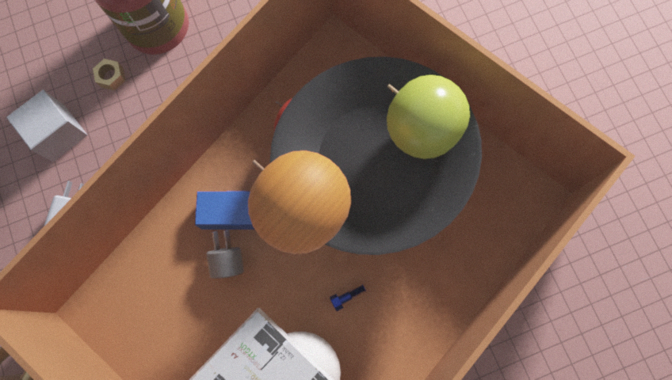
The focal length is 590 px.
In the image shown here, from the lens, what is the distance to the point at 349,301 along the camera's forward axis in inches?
20.97

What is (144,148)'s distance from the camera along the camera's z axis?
474mm

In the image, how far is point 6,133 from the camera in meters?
0.59

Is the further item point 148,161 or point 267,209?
point 148,161

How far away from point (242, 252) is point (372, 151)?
0.16m

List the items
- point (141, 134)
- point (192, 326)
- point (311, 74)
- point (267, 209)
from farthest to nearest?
point (311, 74)
point (192, 326)
point (141, 134)
point (267, 209)

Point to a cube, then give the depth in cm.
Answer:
(47, 126), 54.4 cm

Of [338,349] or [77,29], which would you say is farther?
[77,29]

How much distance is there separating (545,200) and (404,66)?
18.4 cm

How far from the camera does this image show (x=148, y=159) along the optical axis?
1.612ft

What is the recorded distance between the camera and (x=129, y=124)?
1.921 feet

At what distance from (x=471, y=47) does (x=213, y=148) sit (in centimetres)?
26.0

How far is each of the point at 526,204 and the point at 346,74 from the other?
0.673 ft

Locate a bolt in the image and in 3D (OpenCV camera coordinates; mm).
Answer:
(345, 298), at (9, 96, 524)

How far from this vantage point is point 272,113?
57.8 cm

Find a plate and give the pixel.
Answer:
(371,161)

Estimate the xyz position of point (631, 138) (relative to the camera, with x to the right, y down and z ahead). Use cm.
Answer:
(27.9, -4.9, 55.9)

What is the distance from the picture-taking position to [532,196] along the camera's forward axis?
0.55 meters

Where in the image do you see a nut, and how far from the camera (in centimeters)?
[104, 70], 59.4 centimeters

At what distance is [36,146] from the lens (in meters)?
0.54

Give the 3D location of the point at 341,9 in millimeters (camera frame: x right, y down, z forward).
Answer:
(5, -176, 576)
